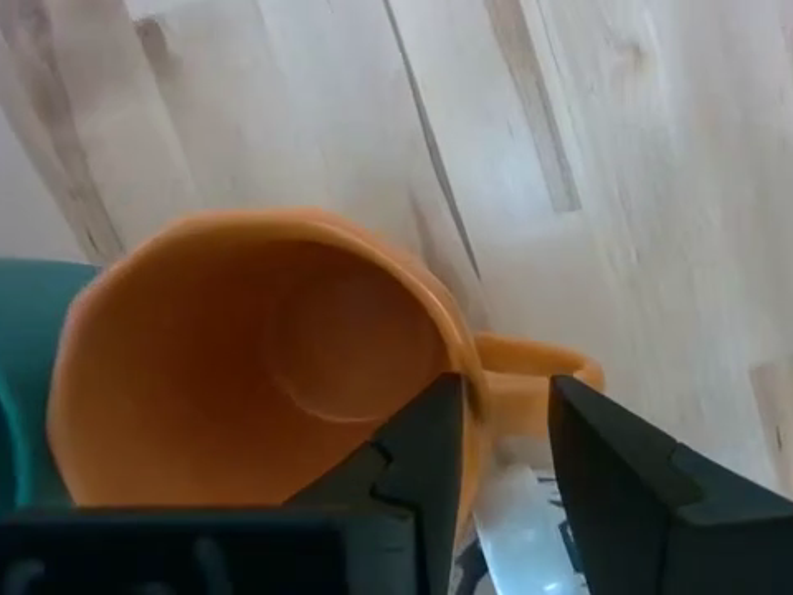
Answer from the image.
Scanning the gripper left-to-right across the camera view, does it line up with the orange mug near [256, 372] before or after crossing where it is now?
before

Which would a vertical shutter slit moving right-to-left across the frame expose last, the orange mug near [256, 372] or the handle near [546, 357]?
the orange mug

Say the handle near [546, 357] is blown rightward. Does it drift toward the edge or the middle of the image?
the edge

